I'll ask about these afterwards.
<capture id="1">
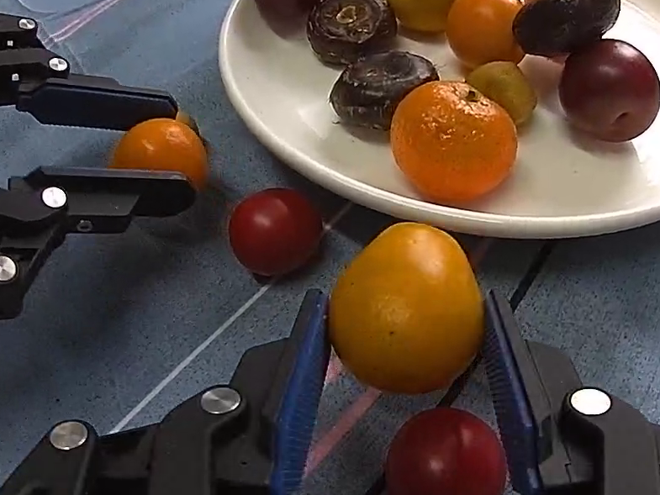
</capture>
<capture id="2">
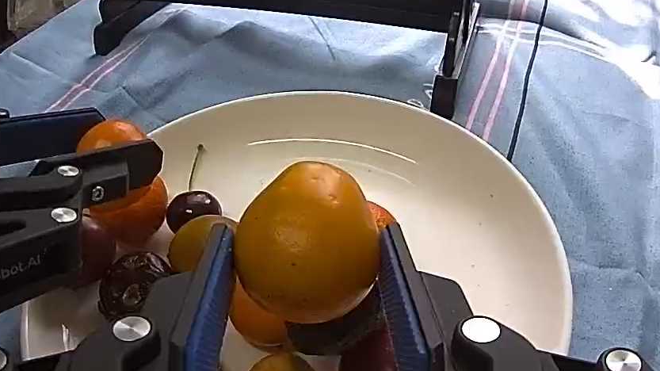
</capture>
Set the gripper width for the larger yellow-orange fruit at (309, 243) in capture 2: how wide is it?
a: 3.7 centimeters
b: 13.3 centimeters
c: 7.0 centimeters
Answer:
a: 3.7 centimeters
